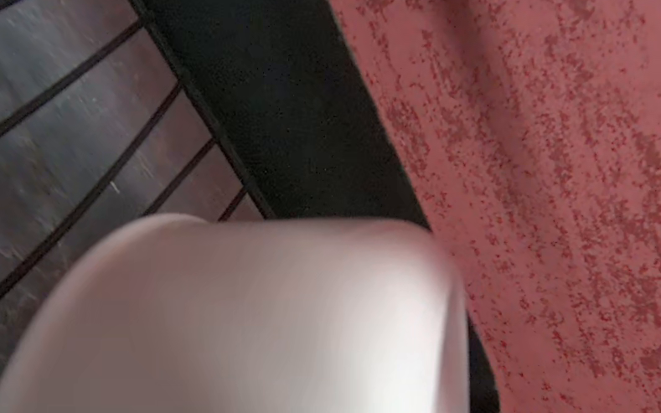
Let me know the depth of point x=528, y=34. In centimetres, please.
35.2 centimetres

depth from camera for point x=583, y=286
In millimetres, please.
413 millimetres

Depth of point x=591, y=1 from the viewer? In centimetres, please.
33.8 centimetres

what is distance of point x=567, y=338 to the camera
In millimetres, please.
436 millimetres

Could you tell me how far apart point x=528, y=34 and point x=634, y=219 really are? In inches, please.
5.2 inches

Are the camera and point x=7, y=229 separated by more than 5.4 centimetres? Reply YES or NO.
YES

